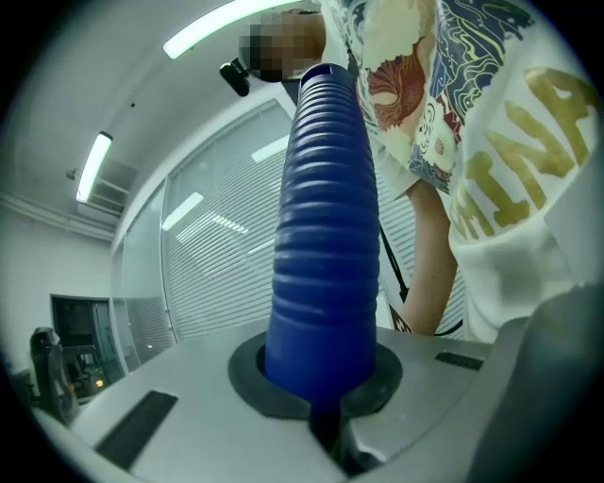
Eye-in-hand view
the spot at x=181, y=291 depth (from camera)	0.704 metres
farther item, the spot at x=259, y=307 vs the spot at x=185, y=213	The spot at x=185, y=213
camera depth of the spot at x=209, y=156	0.879 metres
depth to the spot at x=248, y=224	0.665 metres
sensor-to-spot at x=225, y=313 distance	0.607 metres
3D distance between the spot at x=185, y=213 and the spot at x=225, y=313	0.742 metres
